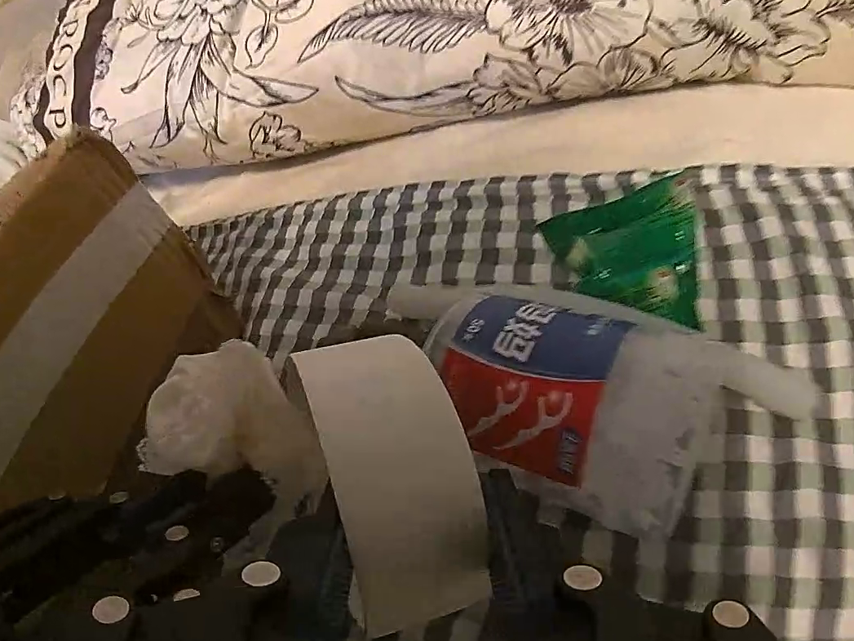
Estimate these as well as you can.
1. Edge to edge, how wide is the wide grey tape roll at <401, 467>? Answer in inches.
I'd estimate 1.2 inches.
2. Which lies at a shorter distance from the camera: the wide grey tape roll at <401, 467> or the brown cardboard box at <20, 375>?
the wide grey tape roll
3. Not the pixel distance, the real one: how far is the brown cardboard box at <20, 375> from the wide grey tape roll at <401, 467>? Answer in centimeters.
Close to 16.7 centimeters.
